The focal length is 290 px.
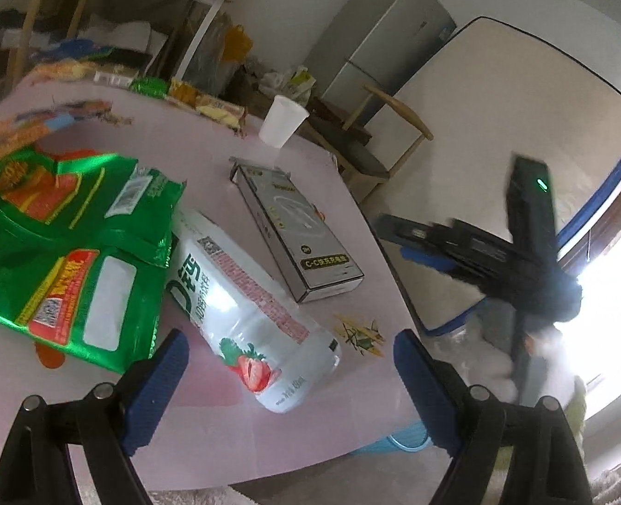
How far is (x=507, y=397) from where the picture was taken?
0.499 feet

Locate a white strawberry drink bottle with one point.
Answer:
(255, 314)

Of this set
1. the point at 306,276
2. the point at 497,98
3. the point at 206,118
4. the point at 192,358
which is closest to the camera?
the point at 192,358

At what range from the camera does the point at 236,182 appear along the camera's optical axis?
33.7 centimetres

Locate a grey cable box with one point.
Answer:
[297,226]

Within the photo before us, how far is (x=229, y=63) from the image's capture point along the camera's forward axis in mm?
1437

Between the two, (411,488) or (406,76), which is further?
(406,76)

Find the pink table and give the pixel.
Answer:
(57,392)

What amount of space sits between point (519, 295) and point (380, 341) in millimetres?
176

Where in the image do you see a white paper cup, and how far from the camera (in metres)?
[283, 120], 0.453 metres

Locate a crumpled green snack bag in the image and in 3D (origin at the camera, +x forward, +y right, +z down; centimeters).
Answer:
[52,244], at (12.3, -16.0, -0.6)

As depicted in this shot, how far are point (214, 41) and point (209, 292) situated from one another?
162.9 centimetres

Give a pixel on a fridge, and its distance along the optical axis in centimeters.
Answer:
[380,36], 144.4 centimeters

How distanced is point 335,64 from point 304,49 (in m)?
0.453

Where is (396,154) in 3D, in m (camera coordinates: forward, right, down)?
(1.614, 0.528, -0.597)

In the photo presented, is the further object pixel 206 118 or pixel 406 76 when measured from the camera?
pixel 406 76

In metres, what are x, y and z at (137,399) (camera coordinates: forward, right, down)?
(0.064, -0.050, 0.043)

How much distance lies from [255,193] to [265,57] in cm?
213.9

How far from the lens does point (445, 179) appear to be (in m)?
1.346

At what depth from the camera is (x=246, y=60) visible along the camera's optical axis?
164.1 centimetres

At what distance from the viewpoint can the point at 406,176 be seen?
1531mm

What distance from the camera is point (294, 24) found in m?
1.683

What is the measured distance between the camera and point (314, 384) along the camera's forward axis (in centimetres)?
14.7
